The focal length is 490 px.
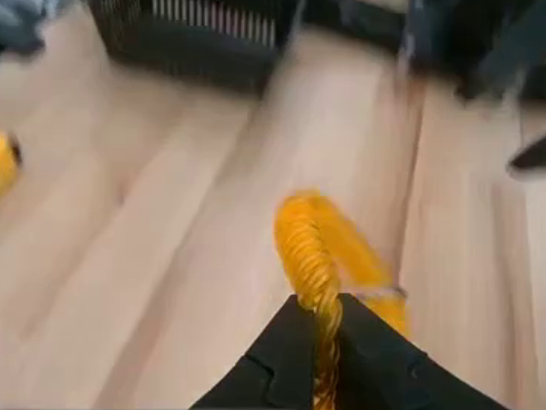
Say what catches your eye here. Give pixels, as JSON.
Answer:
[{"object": "orange loop band", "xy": [328, 269]}]

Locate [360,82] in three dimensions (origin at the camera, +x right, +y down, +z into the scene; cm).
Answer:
(8.0, -11.1, 45.6)

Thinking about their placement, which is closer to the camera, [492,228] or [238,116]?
[492,228]

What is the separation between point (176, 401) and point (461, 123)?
0.34 meters

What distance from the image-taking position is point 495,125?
17.76 inches

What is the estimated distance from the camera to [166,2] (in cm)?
45.8

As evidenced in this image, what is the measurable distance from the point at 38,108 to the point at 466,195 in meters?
0.33

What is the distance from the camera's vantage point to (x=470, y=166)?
407mm

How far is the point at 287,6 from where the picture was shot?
1.450 ft

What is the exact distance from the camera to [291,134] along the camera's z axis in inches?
15.44

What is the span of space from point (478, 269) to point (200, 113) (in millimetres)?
235

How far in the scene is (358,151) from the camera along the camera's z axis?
393 millimetres

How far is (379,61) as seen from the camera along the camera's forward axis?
0.49 meters

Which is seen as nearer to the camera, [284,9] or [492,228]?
[492,228]

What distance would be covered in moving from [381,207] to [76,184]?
0.687 feet

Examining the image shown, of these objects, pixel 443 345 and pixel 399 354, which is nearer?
pixel 399 354

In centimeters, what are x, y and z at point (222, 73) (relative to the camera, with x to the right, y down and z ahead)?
(-3.9, -10.1, 38.9)

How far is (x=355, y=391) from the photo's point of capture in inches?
3.03
